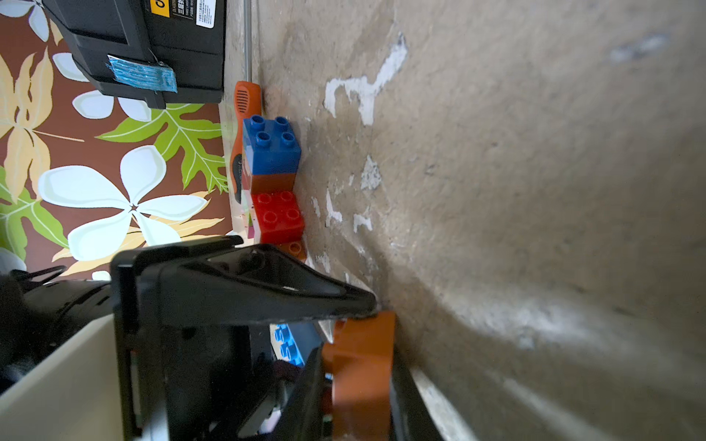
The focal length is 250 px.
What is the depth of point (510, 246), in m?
0.063
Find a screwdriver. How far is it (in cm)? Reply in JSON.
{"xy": [248, 92], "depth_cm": 21.9}
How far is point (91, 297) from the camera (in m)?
0.135
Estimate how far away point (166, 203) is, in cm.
58.1
